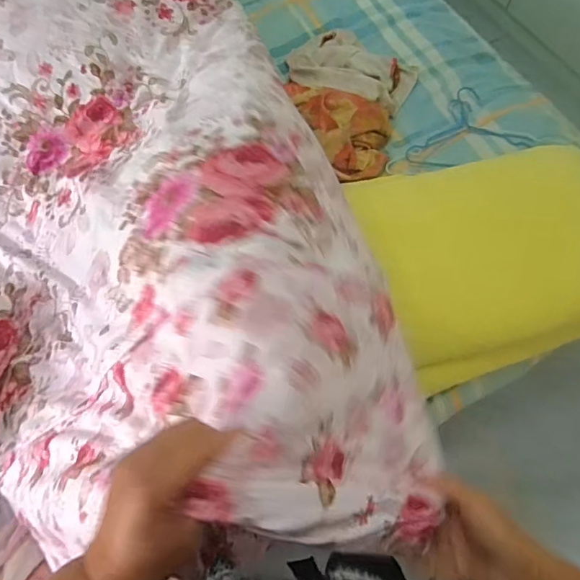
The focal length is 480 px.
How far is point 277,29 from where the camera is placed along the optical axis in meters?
1.158

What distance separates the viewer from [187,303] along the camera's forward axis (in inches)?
19.54

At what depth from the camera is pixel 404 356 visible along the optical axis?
54.3 centimetres

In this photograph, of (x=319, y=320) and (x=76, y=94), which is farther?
(x=76, y=94)

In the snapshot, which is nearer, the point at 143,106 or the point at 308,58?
the point at 143,106

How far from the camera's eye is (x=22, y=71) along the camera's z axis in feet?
3.328

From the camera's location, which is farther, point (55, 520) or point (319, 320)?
point (55, 520)

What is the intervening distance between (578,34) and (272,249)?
155.4 centimetres

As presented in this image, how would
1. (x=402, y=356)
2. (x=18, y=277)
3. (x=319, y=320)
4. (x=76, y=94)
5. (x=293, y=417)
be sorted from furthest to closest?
(x=76, y=94), (x=18, y=277), (x=402, y=356), (x=319, y=320), (x=293, y=417)

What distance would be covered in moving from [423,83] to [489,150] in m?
0.232

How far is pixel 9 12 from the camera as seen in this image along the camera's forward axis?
1.037m

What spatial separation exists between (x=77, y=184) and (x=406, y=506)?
0.779 m

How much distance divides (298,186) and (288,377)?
1.037 ft

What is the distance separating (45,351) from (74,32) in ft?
2.323

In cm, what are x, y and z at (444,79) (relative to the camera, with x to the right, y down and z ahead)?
(35.3, -48.3, 106.6)

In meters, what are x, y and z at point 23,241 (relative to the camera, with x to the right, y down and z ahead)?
(-0.509, -0.095, 0.929)

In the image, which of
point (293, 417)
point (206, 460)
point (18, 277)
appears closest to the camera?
point (206, 460)

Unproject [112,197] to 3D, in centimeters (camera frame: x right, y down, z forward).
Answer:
(-28.9, -15.3, 78.3)

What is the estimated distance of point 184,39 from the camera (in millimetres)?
1041

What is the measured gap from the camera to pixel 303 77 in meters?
1.060

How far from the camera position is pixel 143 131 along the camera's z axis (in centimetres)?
91.5

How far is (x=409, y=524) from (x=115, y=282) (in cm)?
48.1

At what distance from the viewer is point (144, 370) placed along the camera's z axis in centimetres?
51.0
